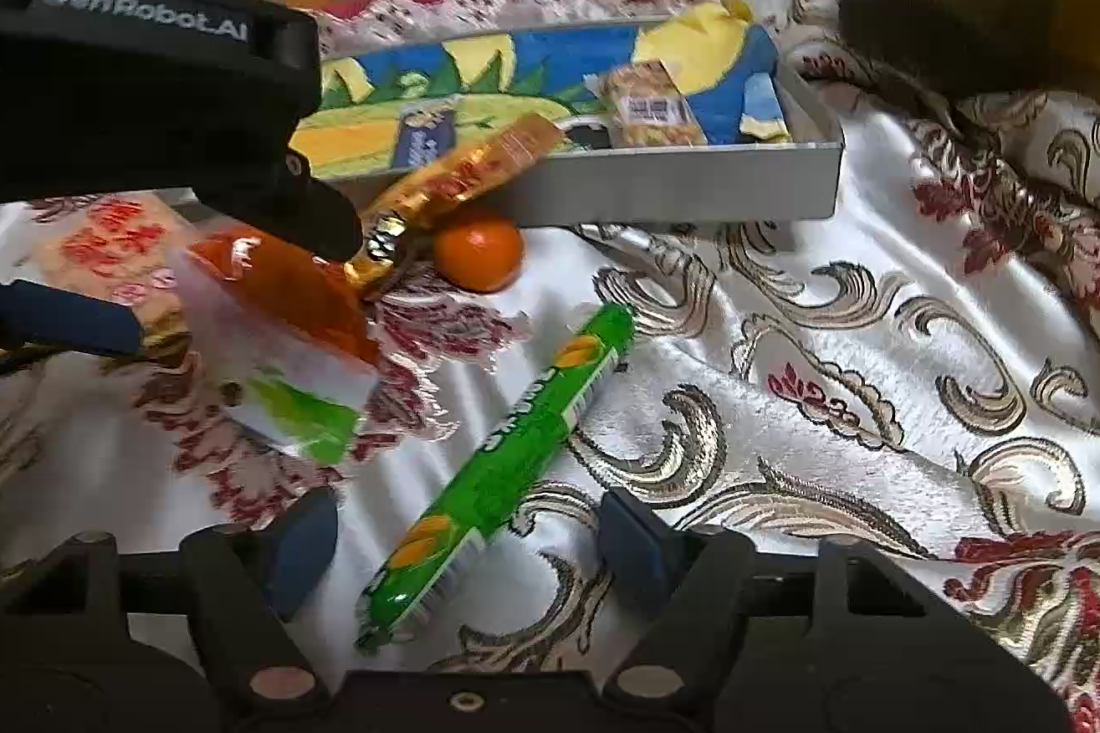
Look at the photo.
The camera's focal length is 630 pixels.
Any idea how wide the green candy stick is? around 17 millimetres
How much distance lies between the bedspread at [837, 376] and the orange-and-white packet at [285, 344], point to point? around 186 millimetres
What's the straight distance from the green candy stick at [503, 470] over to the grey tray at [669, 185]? around 143 millimetres
